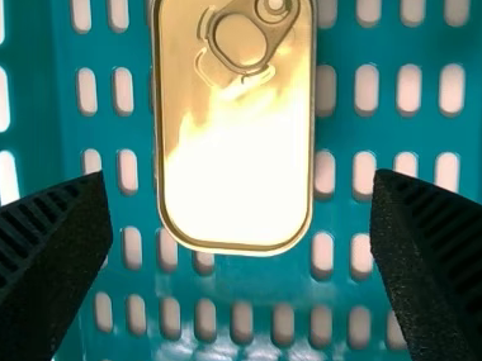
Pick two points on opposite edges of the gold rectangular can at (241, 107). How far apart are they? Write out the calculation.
Physical span: about 5.9 cm
Opposite edges: (154, 107), (313, 107)
Span in the image = 313 - 154 = 159 px
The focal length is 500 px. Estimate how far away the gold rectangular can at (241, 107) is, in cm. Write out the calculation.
Distance = focal length * physical span / span in the image = 500 * 5.9 / 159 = 18.6 cm
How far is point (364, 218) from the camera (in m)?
0.228
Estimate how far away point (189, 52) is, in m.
0.177
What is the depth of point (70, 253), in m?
0.113
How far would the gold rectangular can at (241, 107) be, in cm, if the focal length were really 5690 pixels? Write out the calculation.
Distance = focal length * physical span / span in the image = 5690 * 5.9 / 159 = 211.1 cm
